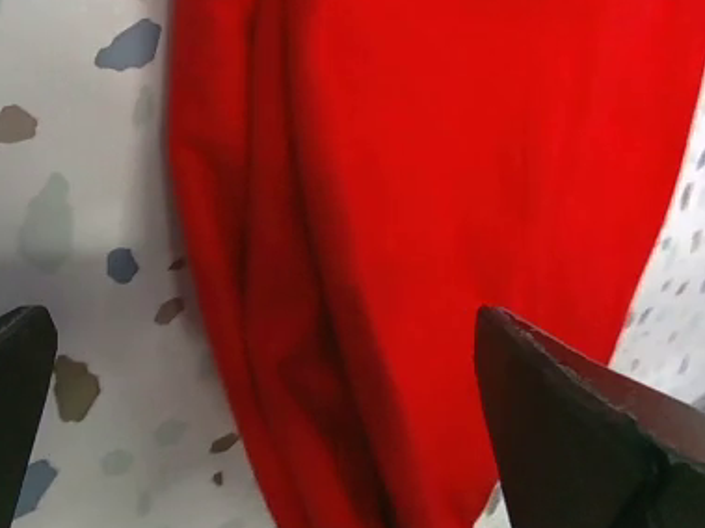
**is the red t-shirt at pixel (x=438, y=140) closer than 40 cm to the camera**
yes

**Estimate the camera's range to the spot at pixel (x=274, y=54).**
15 cm

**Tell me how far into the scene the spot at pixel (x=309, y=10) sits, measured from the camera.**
15 cm

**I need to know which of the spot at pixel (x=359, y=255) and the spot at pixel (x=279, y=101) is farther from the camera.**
the spot at pixel (x=359, y=255)

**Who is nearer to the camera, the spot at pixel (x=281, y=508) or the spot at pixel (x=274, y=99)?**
the spot at pixel (x=274, y=99)

